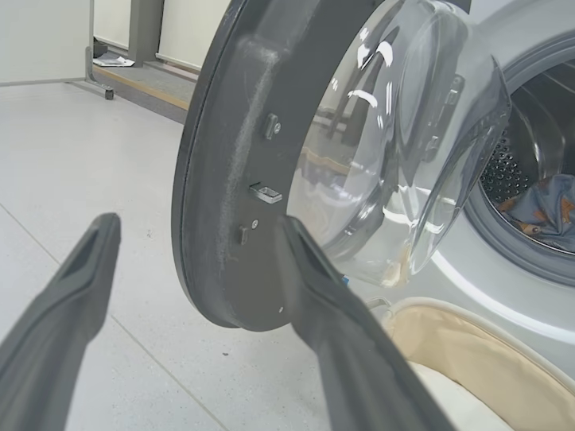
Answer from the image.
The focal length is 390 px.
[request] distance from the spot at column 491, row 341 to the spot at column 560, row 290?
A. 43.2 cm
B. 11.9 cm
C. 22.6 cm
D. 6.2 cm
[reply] B
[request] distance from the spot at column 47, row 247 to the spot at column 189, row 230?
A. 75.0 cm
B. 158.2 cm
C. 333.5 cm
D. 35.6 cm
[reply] A
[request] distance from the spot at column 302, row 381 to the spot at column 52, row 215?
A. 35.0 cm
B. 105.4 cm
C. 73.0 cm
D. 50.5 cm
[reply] C
